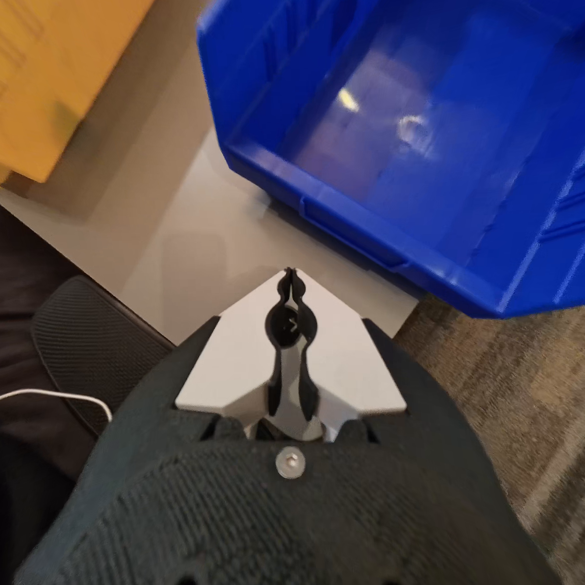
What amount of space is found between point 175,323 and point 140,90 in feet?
0.68

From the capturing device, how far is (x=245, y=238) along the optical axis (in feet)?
0.67

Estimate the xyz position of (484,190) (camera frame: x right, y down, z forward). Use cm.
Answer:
(16.1, -8.5, 20.6)

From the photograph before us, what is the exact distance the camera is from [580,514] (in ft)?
2.58

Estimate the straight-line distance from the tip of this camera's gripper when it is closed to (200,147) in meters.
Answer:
0.15

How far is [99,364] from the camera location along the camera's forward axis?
0.19m

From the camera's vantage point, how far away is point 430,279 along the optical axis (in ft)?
0.49

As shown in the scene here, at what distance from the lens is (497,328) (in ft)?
2.78

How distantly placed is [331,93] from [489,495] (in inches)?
10.55

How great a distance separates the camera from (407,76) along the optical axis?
0.21 meters

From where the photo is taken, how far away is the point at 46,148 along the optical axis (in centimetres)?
18.4

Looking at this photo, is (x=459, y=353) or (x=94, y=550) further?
(x=459, y=353)

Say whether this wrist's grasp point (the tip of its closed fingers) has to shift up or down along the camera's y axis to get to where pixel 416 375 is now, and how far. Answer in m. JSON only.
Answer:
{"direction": "down", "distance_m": 0.039}

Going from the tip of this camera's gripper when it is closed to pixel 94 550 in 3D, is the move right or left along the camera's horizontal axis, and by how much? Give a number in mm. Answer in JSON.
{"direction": "left", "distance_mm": 31}

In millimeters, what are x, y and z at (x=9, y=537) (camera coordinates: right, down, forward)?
(-194, 168, 168)

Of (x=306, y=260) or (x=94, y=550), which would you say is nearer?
(x=94, y=550)

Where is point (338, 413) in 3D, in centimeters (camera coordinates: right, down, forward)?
(1.3, 3.4, 6.8)

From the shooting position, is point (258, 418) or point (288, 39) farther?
point (288, 39)

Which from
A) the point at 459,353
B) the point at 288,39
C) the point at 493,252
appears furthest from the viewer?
the point at 459,353

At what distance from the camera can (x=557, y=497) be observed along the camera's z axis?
2.598 feet

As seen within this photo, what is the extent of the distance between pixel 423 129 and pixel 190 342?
9.84 inches

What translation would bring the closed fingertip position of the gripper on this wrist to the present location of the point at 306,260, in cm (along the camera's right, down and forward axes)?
(1.2, -1.3, 5.1)

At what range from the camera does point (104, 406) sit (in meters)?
0.19

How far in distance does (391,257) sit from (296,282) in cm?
7.3

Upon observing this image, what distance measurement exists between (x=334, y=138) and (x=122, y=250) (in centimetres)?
20.0

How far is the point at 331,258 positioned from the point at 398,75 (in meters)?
0.17

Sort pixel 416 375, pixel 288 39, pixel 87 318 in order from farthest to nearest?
pixel 87 318, pixel 288 39, pixel 416 375
